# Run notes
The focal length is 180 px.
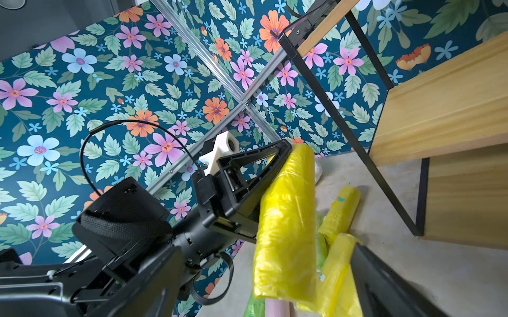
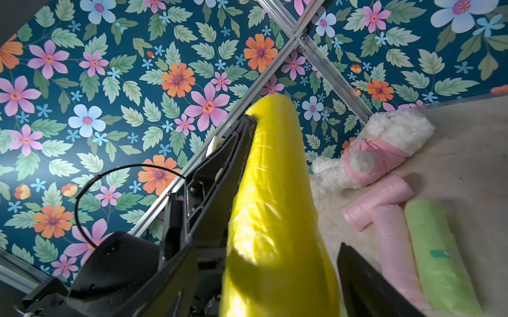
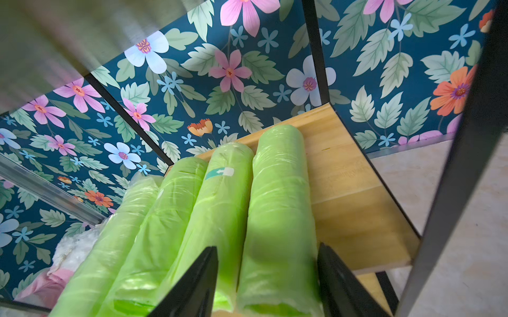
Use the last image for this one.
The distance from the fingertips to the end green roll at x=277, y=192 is 4cm.
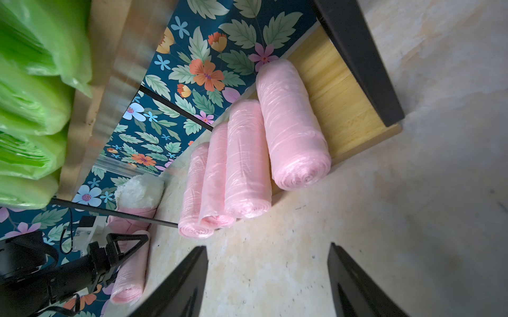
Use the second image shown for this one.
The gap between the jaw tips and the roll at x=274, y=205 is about 3cm.
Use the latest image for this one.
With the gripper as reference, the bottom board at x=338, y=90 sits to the right.
